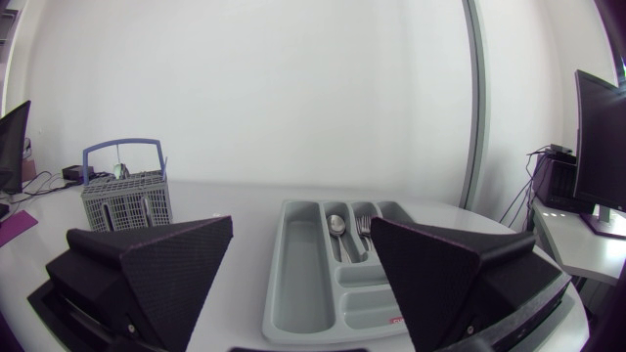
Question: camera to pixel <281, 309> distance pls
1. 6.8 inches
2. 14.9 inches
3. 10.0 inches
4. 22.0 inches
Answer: 3. 10.0 inches

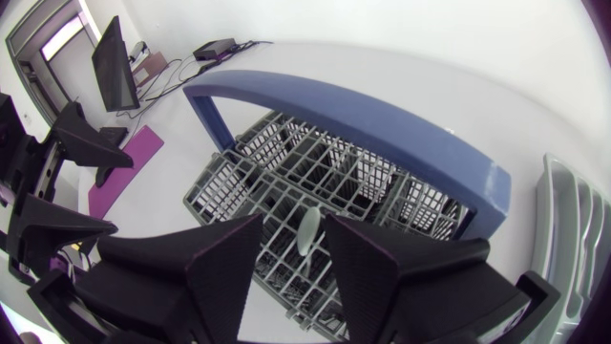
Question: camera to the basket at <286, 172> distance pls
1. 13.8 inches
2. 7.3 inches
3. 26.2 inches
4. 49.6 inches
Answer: 2. 7.3 inches

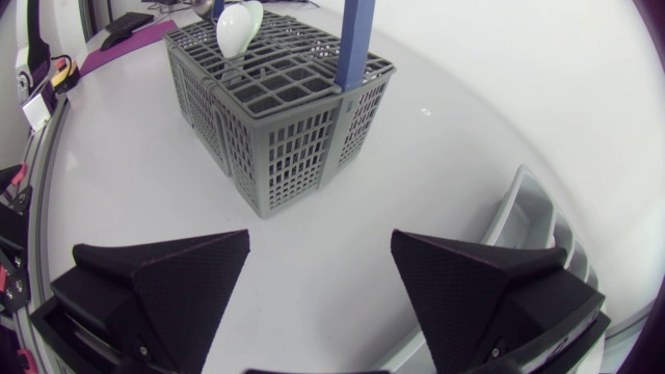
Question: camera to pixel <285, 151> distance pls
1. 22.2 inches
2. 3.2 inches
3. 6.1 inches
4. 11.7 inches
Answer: 3. 6.1 inches

